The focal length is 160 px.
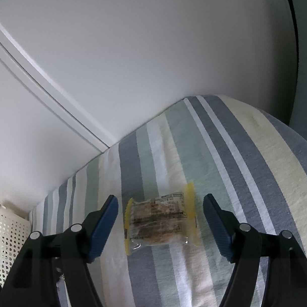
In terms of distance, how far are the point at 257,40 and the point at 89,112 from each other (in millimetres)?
284

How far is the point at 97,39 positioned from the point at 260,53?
0.25 meters

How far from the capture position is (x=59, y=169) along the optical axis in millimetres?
242

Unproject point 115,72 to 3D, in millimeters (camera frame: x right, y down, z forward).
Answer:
(-46, -97, 166)

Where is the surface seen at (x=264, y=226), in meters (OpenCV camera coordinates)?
(0.082, 0.054, 0.084)

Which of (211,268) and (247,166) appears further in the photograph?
(247,166)

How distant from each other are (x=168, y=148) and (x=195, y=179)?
0.05 metres

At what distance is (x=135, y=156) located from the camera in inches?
7.62

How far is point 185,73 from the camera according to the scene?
18.6cm

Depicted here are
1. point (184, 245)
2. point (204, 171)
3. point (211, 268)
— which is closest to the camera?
point (211, 268)

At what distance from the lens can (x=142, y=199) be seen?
0.16 metres

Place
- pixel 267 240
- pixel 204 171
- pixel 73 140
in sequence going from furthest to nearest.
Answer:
pixel 73 140 → pixel 204 171 → pixel 267 240

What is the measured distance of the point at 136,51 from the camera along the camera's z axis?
15.3 centimetres

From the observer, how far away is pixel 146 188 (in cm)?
16.0

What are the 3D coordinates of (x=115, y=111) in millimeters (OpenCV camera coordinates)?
(-52, -56, 202)

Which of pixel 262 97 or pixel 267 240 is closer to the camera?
pixel 267 240

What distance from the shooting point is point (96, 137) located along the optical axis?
22.1 cm

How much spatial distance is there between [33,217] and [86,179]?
234mm

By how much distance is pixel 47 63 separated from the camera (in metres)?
0.13

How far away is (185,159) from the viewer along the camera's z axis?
153 millimetres

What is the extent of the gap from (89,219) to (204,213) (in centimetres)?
8.0

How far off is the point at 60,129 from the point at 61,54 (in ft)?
0.35

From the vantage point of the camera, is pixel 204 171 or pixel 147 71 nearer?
pixel 204 171
